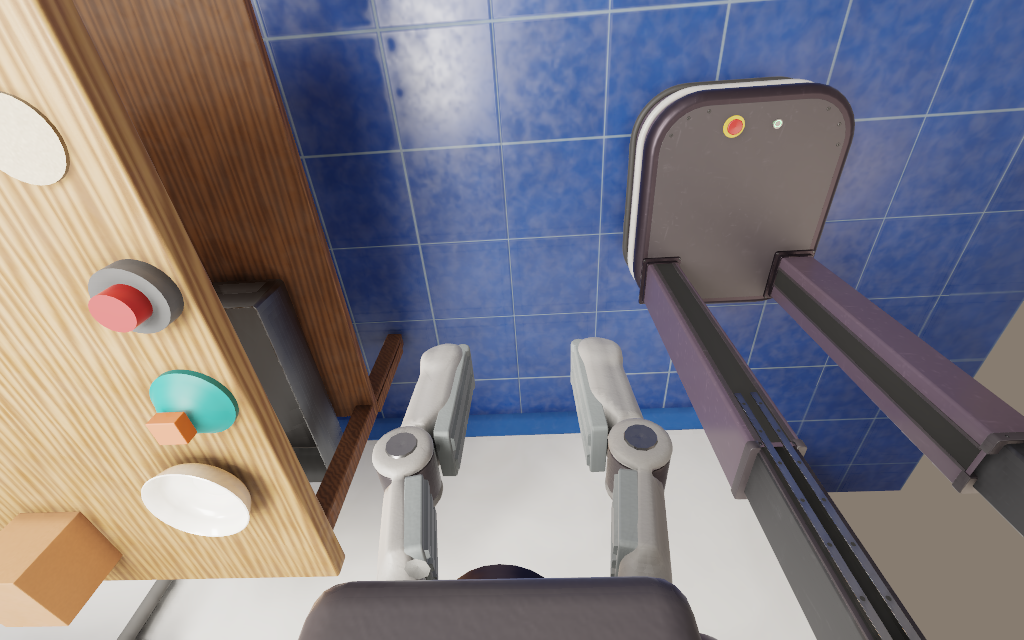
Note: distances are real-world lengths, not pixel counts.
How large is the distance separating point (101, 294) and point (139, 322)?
0.050m

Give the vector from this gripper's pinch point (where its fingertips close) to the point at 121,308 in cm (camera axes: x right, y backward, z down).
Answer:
(-49.2, -43.2, -3.2)

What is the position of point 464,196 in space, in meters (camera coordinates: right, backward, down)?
(-0.149, -1.382, -0.389)

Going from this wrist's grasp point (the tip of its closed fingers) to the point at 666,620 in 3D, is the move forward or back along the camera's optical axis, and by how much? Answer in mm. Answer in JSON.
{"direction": "back", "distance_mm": 86}

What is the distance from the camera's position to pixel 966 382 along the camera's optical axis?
2.423ft

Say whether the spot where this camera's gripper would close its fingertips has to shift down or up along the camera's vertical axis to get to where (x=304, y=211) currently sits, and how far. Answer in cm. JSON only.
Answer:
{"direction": "up", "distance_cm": 26.9}

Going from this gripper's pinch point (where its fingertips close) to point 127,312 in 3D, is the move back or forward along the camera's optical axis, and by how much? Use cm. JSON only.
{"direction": "forward", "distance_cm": 43.5}

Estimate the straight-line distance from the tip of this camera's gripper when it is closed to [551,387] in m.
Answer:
1.713

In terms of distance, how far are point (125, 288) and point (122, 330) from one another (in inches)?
2.20

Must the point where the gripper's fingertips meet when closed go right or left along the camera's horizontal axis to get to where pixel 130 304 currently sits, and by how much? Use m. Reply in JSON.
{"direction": "left", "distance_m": 0.482}

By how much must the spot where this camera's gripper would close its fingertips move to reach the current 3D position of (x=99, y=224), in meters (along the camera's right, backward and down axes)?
(-0.520, -0.433, -0.138)

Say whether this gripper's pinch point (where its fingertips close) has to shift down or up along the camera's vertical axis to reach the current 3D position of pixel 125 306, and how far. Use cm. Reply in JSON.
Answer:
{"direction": "up", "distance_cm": 3.5}

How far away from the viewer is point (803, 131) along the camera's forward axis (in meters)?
1.014

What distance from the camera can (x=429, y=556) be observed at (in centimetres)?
7.7

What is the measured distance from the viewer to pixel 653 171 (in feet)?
3.508

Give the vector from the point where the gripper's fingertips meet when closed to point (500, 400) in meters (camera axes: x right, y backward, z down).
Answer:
(-0.051, -1.729, 0.321)

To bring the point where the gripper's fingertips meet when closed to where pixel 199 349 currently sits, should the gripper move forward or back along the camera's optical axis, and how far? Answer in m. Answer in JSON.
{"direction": "forward", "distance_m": 0.537}

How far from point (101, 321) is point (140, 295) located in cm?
5.6

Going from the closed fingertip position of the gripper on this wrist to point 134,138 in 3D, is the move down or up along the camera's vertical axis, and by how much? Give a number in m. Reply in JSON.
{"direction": "up", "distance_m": 0.237}

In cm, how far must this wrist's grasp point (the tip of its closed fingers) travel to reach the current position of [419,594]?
8.4
